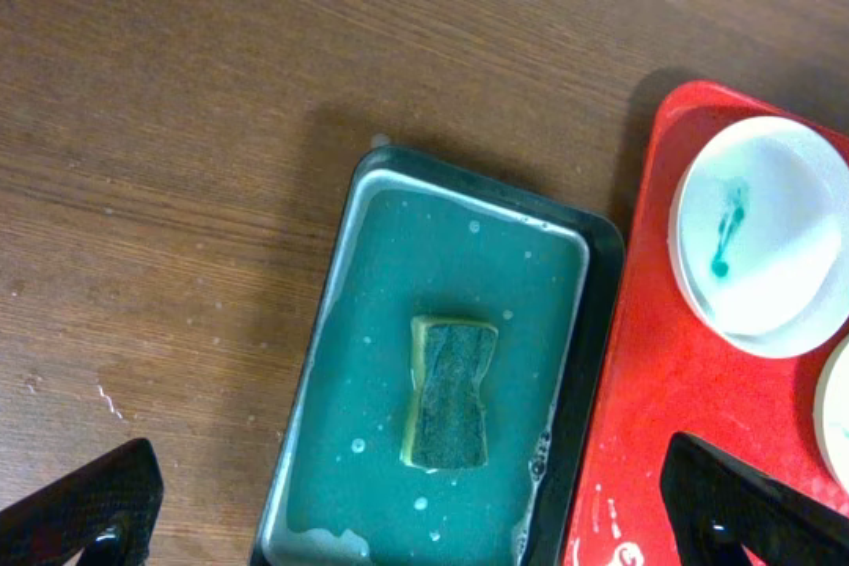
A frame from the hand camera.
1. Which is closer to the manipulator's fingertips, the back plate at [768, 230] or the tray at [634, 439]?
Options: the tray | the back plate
the tray
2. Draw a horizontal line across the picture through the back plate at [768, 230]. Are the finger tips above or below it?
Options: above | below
below
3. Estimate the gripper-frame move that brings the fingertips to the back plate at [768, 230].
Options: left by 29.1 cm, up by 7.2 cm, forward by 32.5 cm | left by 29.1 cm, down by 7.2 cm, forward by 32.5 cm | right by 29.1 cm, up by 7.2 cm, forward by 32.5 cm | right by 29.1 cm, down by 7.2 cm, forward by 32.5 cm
right by 29.1 cm, down by 7.2 cm, forward by 32.5 cm
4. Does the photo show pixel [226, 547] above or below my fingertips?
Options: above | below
below
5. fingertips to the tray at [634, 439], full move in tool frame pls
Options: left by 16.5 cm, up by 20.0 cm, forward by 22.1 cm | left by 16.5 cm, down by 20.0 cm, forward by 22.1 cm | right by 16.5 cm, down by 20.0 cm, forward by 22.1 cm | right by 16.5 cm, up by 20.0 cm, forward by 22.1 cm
right by 16.5 cm, down by 20.0 cm, forward by 22.1 cm
